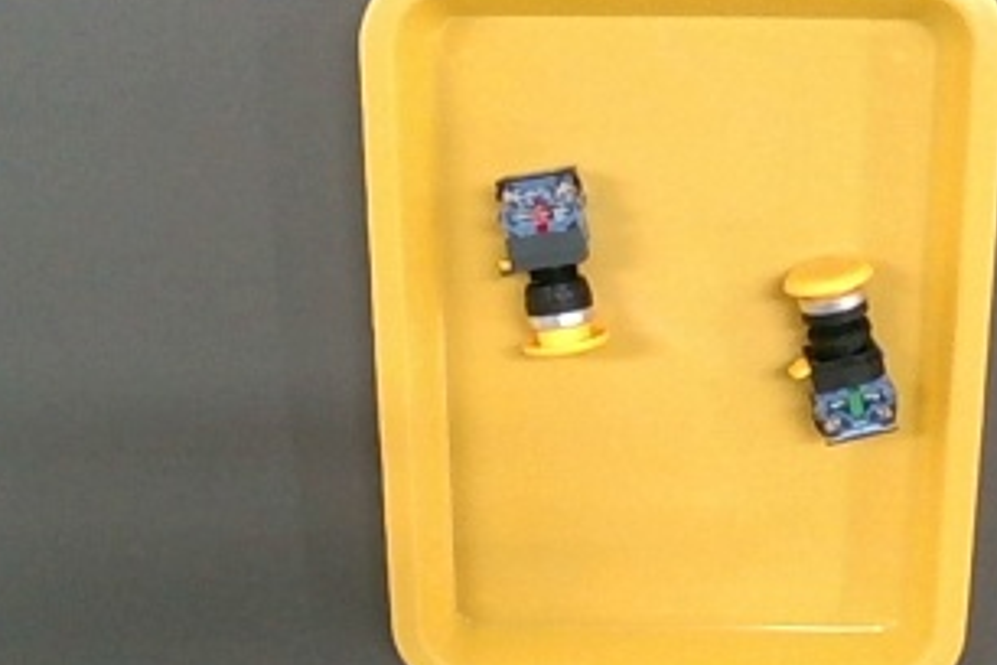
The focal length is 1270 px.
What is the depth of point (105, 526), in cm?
60.7
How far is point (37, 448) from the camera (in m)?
0.598
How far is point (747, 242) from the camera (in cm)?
56.0
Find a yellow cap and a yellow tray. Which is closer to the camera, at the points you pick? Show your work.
Yellow cap: pixel (822, 278), depth ≈ 53.2 cm
Yellow tray: pixel (620, 523), depth ≈ 59.7 cm
Compare the depths: 53.2 < 59.7
Closer: yellow cap
